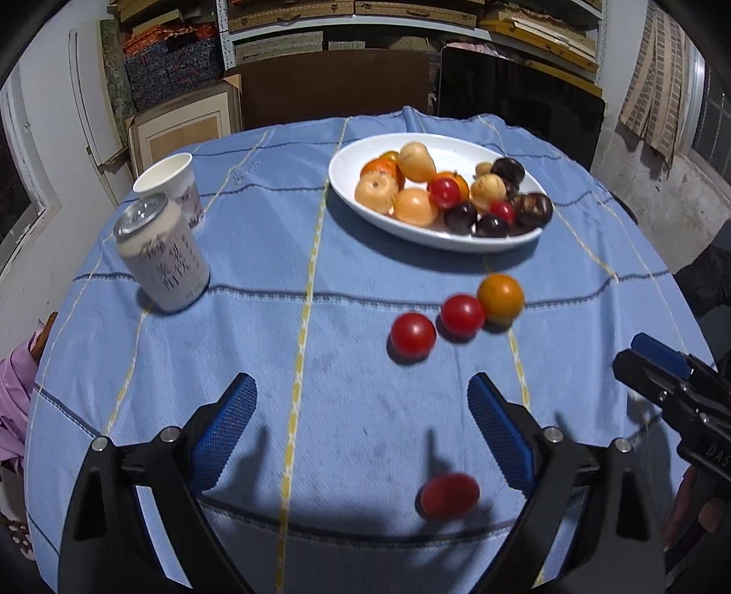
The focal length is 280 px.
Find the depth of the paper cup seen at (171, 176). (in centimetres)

20.5 centimetres

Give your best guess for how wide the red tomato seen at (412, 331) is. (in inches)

1.1 inches

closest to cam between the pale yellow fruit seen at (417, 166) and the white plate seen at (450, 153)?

the pale yellow fruit

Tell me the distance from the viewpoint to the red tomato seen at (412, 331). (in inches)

6.7 inches

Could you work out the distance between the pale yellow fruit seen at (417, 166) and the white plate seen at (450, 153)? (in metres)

0.167 metres

